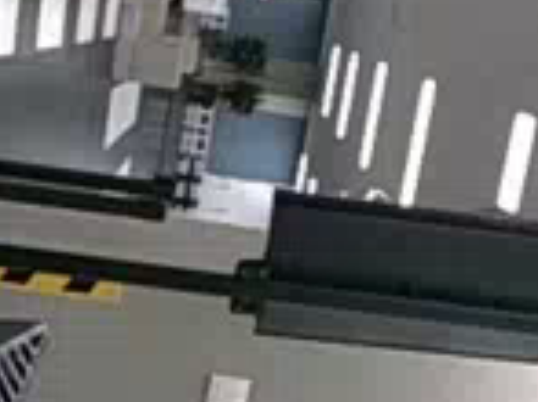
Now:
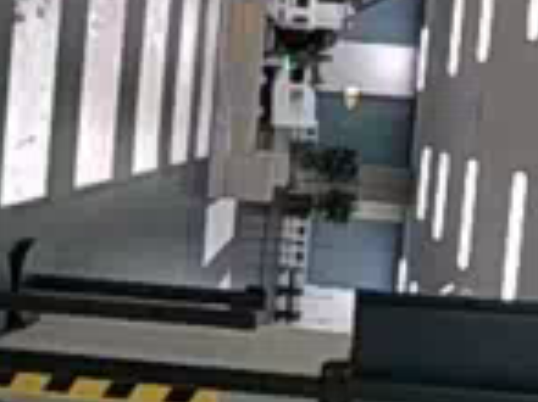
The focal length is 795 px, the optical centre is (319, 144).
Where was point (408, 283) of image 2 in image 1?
[307, 178]
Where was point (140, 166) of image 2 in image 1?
[44, 42]
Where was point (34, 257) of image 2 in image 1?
out of view
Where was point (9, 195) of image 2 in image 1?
out of view
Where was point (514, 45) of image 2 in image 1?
out of view
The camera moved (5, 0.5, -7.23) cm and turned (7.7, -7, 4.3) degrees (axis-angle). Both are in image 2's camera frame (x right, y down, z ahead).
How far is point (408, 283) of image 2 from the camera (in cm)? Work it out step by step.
Match in image 1: (307, 178)
Lens distortion: small
Corrected for the turn = (307, 178) rotated by (-7.7, 7, -4.3) degrees = (412, 284)
Disparity in x = 412 − 408 = 4 px, too small to triangulate
Estimated depth ≈ 1158.1 cm
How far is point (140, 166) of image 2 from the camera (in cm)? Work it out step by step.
Match in image 1: (44, 42)
Lens distortion: small
Corrected for the turn = (44, 42) rotated by (-7.7, 7, -4.3) degrees = (148, 168)
Disparity in x = 148 − 140 = 8 px, too small to triangulate
Estimated depth ≈ 419.6 cm
